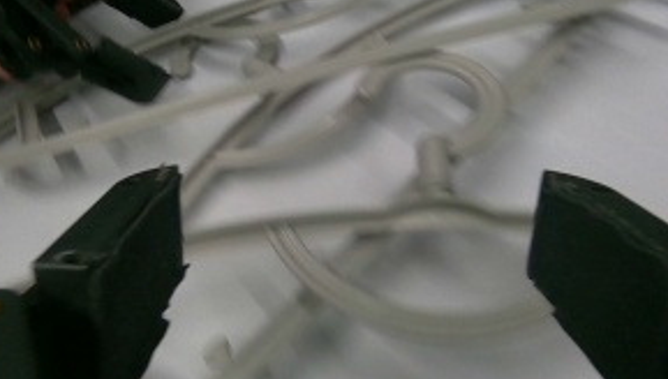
### Checking: how far is the spot at (199, 255) from my camera right now? (in cm) Digits only.
22.1

### Is the spot at (218, 206) nearer than 10 centimeters to the camera or not? Write 1 for yes and 0 for no.
0

### Find the distance between the spot at (615, 15) and the camera. (in cm) Digits only.
28.9

### I'm trying to figure out if the spot at (58, 211) or the spot at (472, 51) is closer to the camera. Which?
spot at (58, 211)

### Pick the nearer of the spot at (248, 1) and the spot at (193, 179).
spot at (193, 179)

